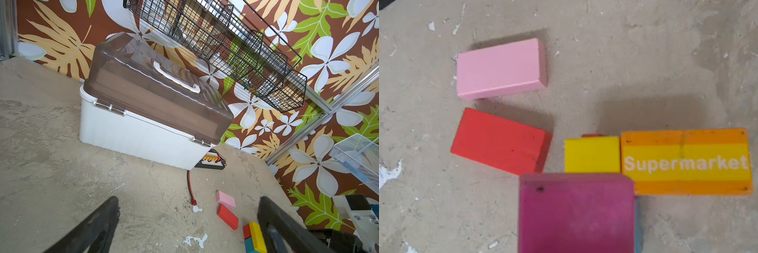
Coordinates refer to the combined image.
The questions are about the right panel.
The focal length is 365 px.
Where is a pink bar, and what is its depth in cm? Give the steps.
Location: (501, 68)
Endpoints: (456, 78), (545, 62)
Size in the image = sqrt((545 - 456)^2 + (78 - 62)^2) = 90 px
Real size: about 6.3 cm
Depth = focal length * real size / size in the image = 365 * 6.3 / 90 = 25.6 cm
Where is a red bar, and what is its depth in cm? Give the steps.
Location: (501, 141)
Endpoints: (457, 131), (546, 157)
Size in the image = sqrt((546 - 457)^2 + (157 - 131)^2) = 93 px
Real size: about 6.1 cm
Depth = focal length * real size / size in the image = 365 * 6.1 / 93 = 23.9 cm
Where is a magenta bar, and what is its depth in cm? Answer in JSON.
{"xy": [575, 236], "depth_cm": 8.7}
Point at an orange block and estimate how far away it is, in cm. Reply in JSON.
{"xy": [686, 163], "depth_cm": 17.2}
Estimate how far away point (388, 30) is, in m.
0.295
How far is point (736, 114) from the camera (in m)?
0.213
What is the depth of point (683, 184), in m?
0.170
